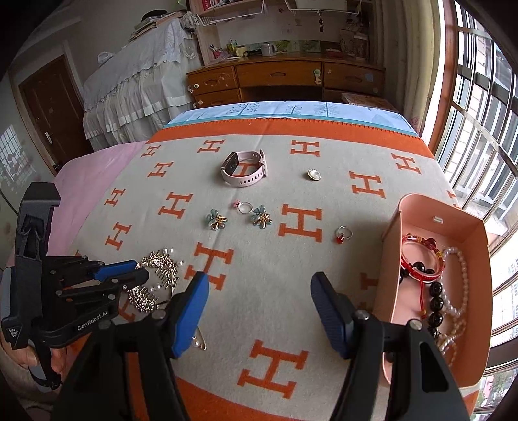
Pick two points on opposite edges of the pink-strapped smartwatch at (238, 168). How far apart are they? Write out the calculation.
Actual size ≈ 6.1 cm
Edge pixels: (221, 170), (266, 167)
Size in pixels = √((266 − 221)² + (170 − 167)²) = 45 px
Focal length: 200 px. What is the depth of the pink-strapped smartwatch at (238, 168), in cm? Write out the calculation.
Distance = focal length × actual size ÷ size in pixels = 200 × 6.1 ÷ 45 = 27.1 cm
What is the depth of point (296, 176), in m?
0.26
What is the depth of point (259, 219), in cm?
21.6
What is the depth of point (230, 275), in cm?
18.7
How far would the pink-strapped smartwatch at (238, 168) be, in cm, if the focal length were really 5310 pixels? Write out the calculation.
Distance = focal length × actual size ÷ size in pixels = 5310 × 6.1 ÷ 45 = 719.8 cm
